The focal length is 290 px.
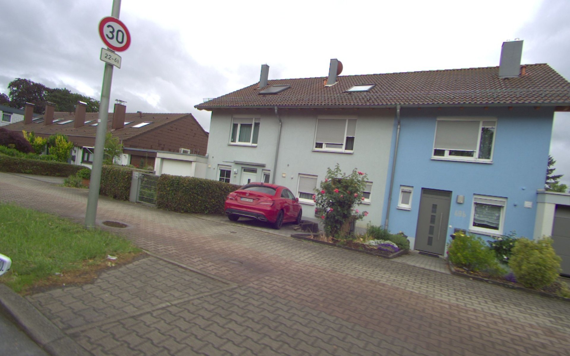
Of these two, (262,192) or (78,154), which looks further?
(78,154)

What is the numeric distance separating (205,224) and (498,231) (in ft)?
32.8

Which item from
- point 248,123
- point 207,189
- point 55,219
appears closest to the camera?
point 55,219

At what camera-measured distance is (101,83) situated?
541cm

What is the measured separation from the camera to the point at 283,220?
9869mm

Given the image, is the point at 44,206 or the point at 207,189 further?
the point at 207,189

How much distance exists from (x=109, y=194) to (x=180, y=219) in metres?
4.87

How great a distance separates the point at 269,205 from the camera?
352 inches

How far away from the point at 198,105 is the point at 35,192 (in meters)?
8.66

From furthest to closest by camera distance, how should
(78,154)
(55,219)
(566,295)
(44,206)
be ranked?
1. (78,154)
2. (44,206)
3. (55,219)
4. (566,295)

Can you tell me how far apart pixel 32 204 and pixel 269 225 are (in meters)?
6.57

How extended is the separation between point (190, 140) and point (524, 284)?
24.8 m

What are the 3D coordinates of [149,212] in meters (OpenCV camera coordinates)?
(-4.00, 0.75, 8.56)

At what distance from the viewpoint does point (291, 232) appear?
874 centimetres

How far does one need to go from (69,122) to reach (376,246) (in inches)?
1305

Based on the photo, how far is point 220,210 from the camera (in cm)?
1092

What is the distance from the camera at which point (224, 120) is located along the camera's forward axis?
16.4 meters

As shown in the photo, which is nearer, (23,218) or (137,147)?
(23,218)

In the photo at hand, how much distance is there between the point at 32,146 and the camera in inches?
971

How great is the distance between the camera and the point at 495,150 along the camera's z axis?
10385 mm

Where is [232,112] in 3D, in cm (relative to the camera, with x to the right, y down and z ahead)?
(-294, -392, 1615)

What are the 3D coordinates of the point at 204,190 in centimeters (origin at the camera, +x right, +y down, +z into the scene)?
(-278, 14, 992)

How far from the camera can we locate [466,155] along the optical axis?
11.0 m
